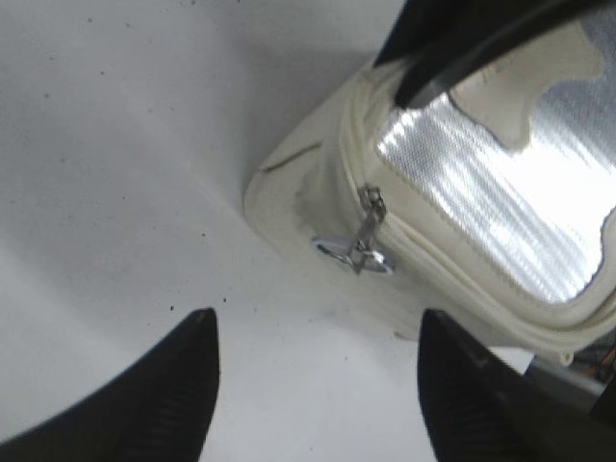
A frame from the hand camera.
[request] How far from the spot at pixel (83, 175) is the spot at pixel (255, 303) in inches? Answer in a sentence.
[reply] It comes to 4.6 in.
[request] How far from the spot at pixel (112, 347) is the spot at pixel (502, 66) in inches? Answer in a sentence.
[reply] It comes to 8.8 in.
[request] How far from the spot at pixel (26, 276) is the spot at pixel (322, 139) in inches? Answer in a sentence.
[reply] It comes to 6.5 in.
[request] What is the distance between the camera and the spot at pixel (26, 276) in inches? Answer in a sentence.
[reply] It's roughly 9.3 in from the lens.
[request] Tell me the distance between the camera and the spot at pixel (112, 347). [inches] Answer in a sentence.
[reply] Its depth is about 9.6 in.
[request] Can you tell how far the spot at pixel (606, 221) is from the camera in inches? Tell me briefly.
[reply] About 7.7 in.
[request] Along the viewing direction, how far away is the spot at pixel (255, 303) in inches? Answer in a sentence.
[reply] The depth is 10.9 in.
